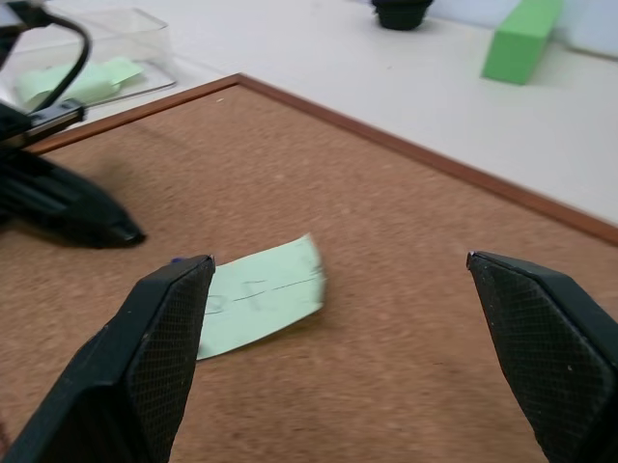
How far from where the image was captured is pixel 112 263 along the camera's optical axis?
193 mm

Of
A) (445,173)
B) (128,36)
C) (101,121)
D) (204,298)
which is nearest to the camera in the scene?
(204,298)

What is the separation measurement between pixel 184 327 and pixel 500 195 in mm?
225

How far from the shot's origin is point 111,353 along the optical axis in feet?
0.198

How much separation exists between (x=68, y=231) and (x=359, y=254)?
15.4cm

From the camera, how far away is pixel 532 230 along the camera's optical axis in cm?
21.7

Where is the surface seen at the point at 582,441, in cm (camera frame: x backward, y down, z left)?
(-6.1, 3.4, -4.5)

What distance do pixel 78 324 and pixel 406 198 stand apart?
18.8 centimetres

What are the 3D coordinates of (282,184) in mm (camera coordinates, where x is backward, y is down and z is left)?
(-246, -30, 14)

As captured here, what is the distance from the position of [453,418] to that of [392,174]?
16.0cm

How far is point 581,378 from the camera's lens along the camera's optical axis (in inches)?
2.42

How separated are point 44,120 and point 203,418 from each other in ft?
0.638

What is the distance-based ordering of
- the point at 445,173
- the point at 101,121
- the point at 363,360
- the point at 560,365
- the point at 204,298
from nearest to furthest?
the point at 560,365 → the point at 204,298 → the point at 363,360 → the point at 445,173 → the point at 101,121

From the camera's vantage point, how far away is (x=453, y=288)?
0.603ft

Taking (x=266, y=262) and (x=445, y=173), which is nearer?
(x=266, y=262)

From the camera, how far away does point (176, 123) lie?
0.307 meters

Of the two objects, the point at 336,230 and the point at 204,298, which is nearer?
the point at 204,298

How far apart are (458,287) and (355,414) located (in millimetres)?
82

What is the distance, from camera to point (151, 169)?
25.7 cm

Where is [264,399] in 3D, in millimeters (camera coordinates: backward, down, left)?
(-143, 64, 15)

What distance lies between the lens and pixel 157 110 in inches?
12.69

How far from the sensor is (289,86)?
1.263 ft

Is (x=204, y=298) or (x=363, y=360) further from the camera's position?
(x=363, y=360)
